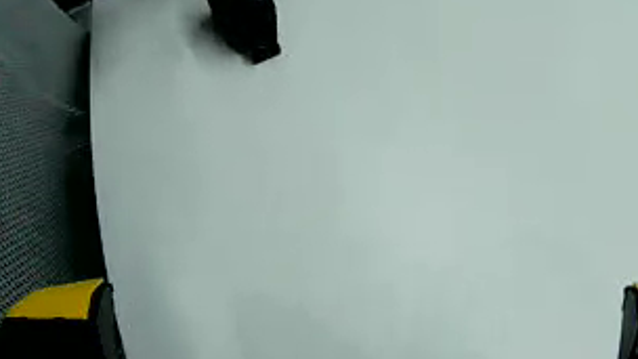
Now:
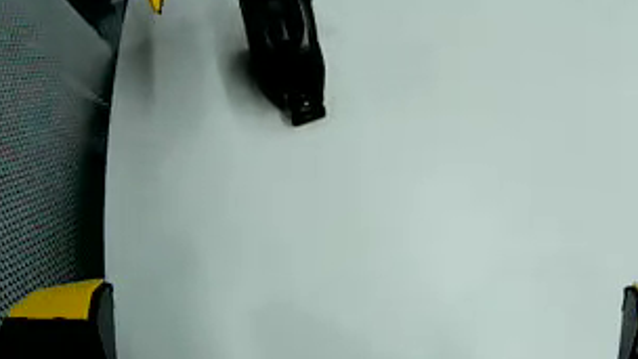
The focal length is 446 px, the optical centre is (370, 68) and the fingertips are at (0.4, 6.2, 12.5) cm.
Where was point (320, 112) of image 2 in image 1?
[276, 50]
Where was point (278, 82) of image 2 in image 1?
[236, 32]
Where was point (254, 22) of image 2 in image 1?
out of view
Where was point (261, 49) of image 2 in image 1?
[219, 0]
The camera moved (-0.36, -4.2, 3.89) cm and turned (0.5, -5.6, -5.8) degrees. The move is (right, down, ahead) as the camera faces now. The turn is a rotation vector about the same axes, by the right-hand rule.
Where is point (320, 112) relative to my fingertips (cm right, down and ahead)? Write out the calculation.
Same point in image 1: (276, 50)
Lens distortion: small
With the camera's turn undone = (276, 50) rotated by (-0.5, 5.6, 5.8) degrees = (323, 47)
Parallax in y = 47 − 112 = -65 px
Pixels from centre = 47 − 68 = -21 px
Depth = (focal length × move down − pixels from centre × move ahead) ÷ parallax = (446 × (-4.2) − (-21) × 3.89) ÷ (-65) = (-1873.2 − (-81.69)) ÷ (-65) = -1791.51 ÷ (-65) = 27.6 cm
Right of the camera = (x − centre x) × depth ÷ focal length = (320 − 370) × 27.6 ÷ 446 = -3.1 cm
Down from the camera = (y − centre y) × depth ÷ focal length = (112 − 68) × 27.6 ÷ 446 = 2.7 cm
From the fingertips = (right, down, depth) − fingertips = (-3.1, 2.7, 27.6) − (0.4, 6.2, 12.5) = (-3.5, -3.5, 15.1) cm
Would closing now pinch that exact spot? no
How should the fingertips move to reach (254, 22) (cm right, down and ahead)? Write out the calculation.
Same point in image 1: out of view, so can't triangulate
Depth by eye ≈ 30.2 cm
Right of the camera ≈ -8.0 cm
Down from the camera ≈ -3.2 cm
From the fingertips = (right, down, depth) − fingertips = (-8.0, -3.2, 30.2) − (0.4, 6.2, 12.5) = (-8.4, -9.4, 17.7) cm
Would closing now pinch that exact spot? no
